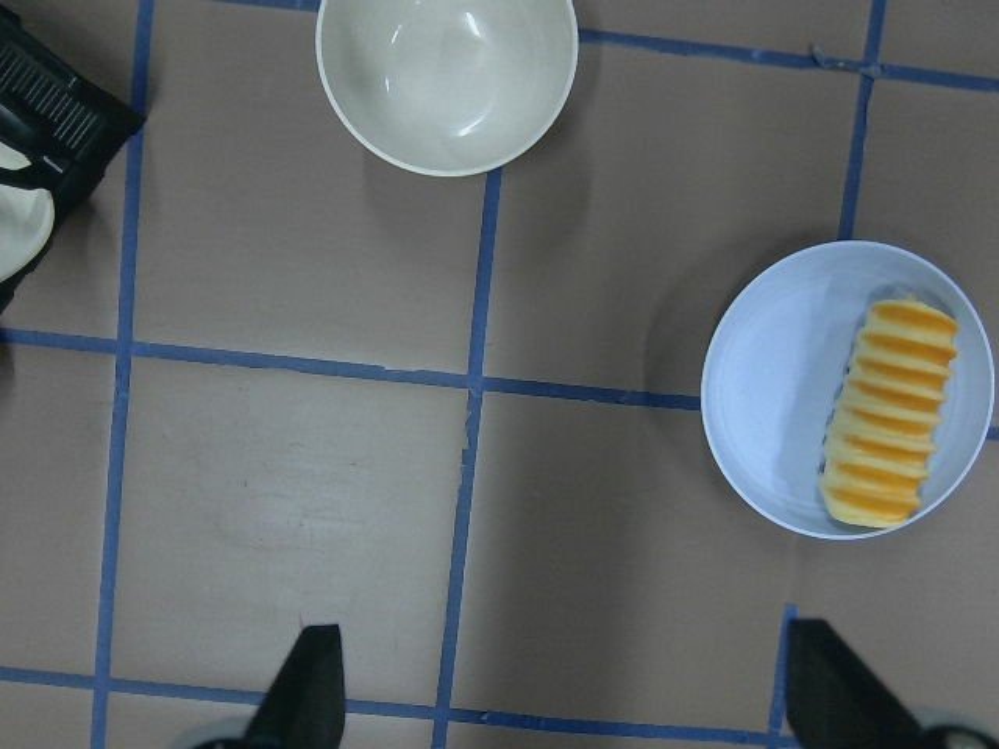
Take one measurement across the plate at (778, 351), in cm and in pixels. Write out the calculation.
True size ≈ 19.9 cm
Edge pixels: (847, 242), (847, 539)
Size in the image = 539 - 242 = 297 px
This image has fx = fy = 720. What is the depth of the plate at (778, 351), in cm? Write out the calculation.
Distance from the camera = focal length * true size / size in the image = 720 * 19.9 / 297 = 48.2 cm
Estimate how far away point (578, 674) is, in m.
0.517
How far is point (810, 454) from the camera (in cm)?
50.5
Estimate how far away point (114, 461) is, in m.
0.497
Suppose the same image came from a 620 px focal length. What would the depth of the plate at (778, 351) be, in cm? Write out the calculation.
Distance from the camera = focal length * true size / size in the image = 620 * 19.9 / 297 = 41.5 cm
